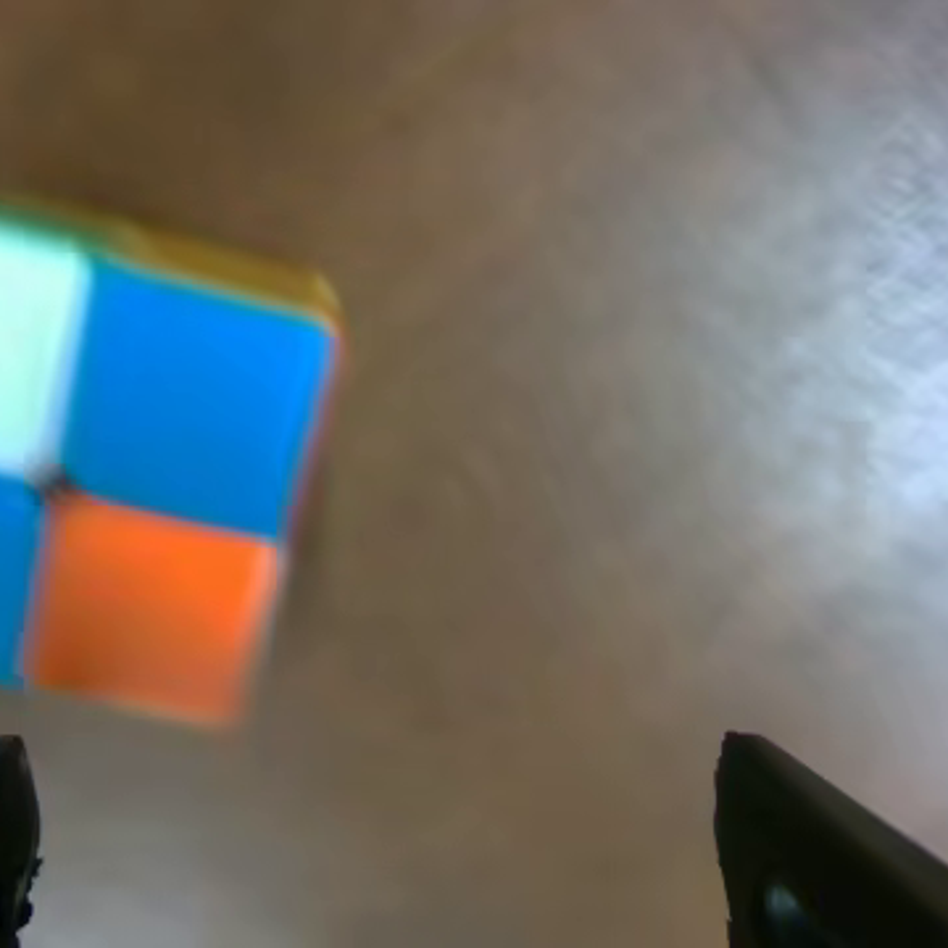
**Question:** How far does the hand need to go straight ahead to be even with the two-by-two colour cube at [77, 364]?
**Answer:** Approx. 1.0 cm

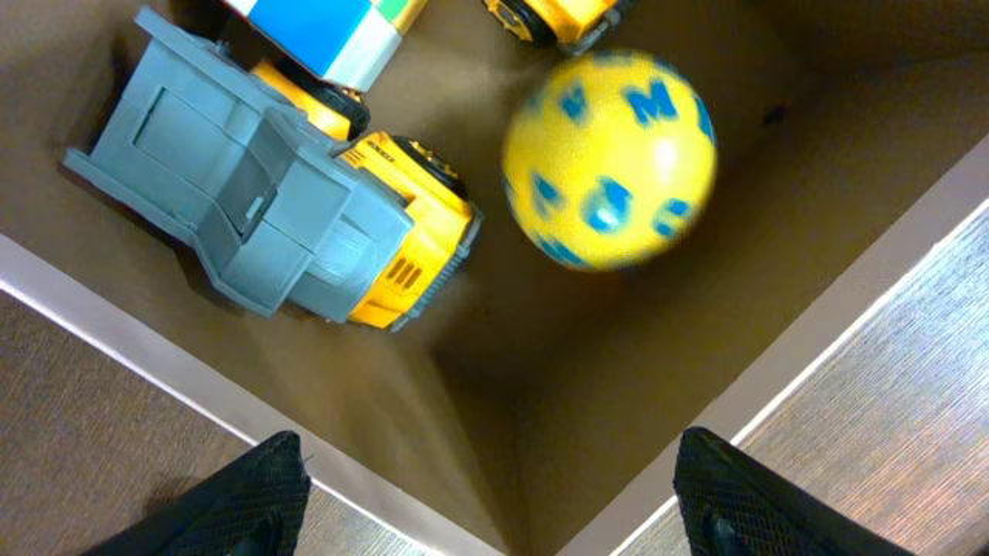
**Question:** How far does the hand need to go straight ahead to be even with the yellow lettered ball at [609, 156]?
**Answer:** Approx. 6.4 cm

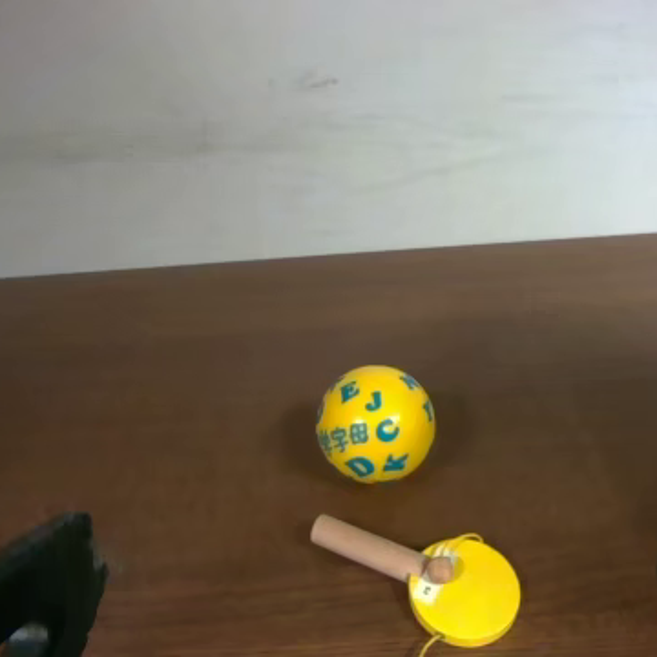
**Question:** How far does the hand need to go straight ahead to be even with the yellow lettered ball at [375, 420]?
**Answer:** Approx. 18.0 cm

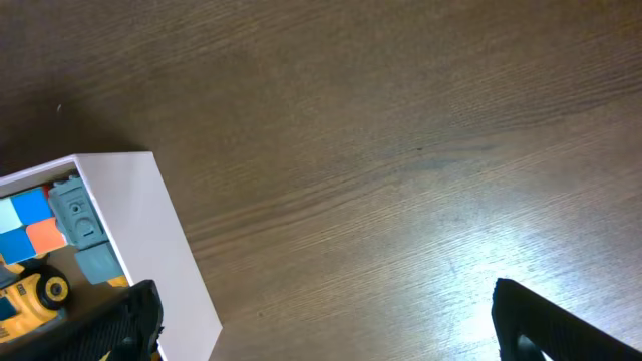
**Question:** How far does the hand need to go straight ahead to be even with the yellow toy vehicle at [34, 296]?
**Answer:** Approx. 13.4 cm

